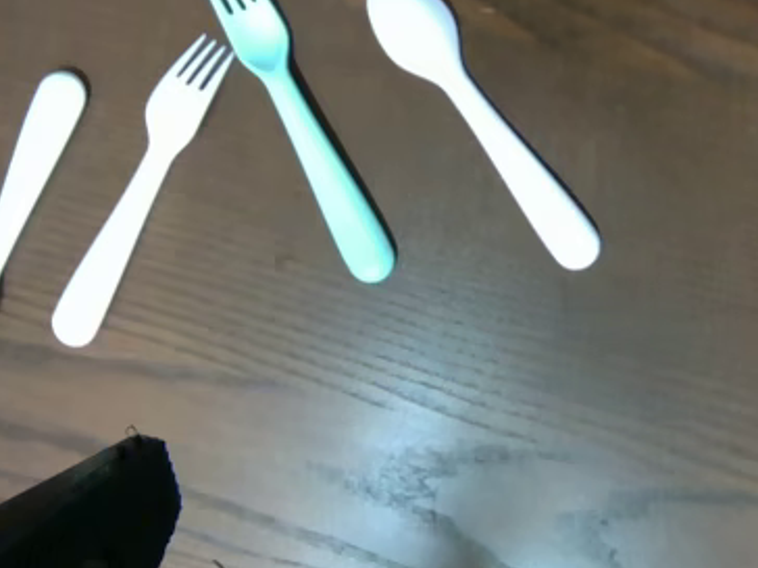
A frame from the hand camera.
[request] If one sentence says the white fork located at <186, 90> is not left of centre and another says the white fork located at <186, 90> is not right of centre, which sentence is wrong, the second or the first?
Options: the second | the first
[reply] the first
[request] Scanning sideways across the image, starting from which edge, left or right, would the mint-green plastic fork located at <240, 3> turn up sooner?
Options: right | left
[reply] left
[request] Would the NumPy slice img[:, img.shape[1] // 2:] include the mint-green plastic fork located at <240, 3>?
Options: yes | no
[reply] no
